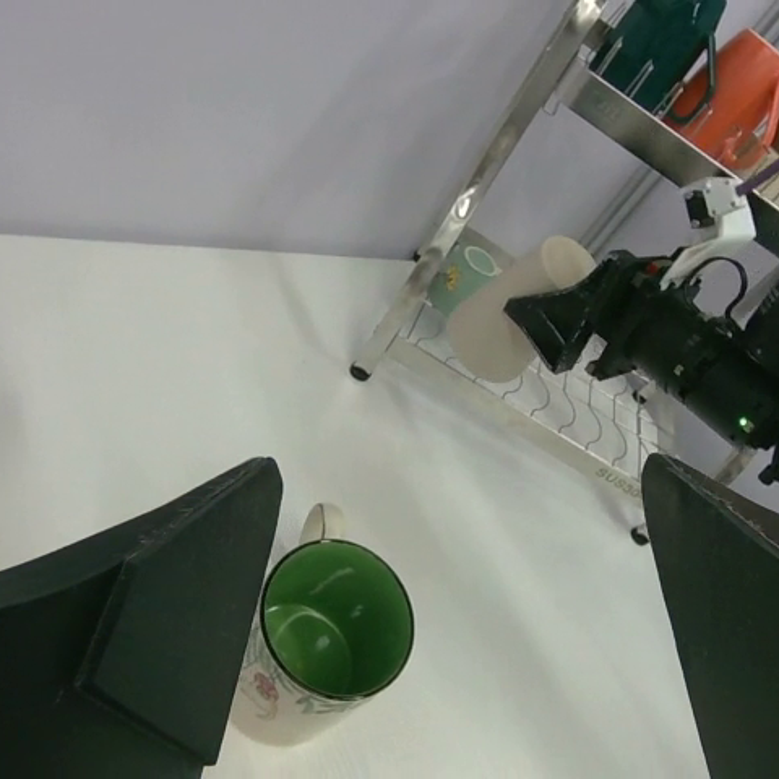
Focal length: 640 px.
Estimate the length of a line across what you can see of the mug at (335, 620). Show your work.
Physical span: about 13.0 cm
Endpoints: (302, 740), (357, 545)
Span in pixels = sqrt((357 - 302)^2 + (740 - 545)^2) = 203 px
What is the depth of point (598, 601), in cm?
65.5
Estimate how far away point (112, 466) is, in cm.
48.9
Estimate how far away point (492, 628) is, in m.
0.570
